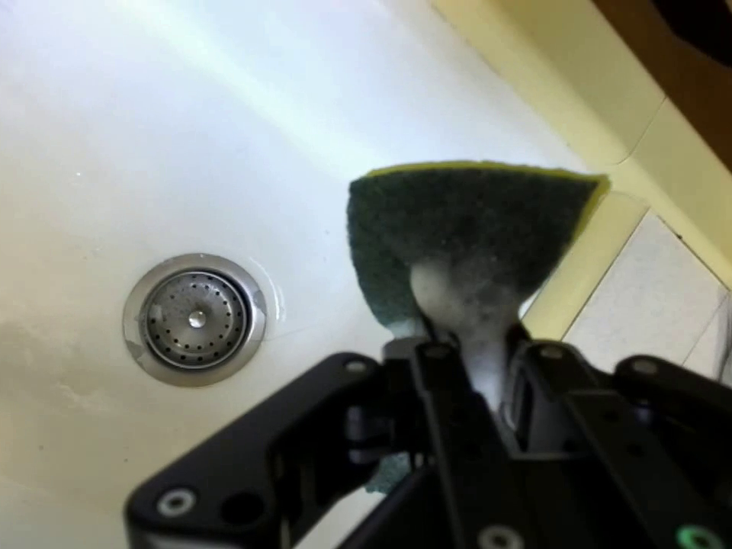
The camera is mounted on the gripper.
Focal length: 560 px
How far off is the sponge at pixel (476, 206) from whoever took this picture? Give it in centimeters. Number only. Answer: 14.7
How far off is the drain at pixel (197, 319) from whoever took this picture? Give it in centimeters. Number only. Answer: 45.5
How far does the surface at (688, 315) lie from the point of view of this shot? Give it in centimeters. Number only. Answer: 40.1
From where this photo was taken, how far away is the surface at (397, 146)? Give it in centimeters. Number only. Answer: 46.3
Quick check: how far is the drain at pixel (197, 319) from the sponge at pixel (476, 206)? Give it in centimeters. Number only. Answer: 35.5
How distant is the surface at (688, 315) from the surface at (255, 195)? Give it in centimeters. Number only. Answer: 33.4
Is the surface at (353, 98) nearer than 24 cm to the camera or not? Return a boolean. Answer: False
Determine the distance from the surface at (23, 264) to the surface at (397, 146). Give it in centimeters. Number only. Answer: 29.6
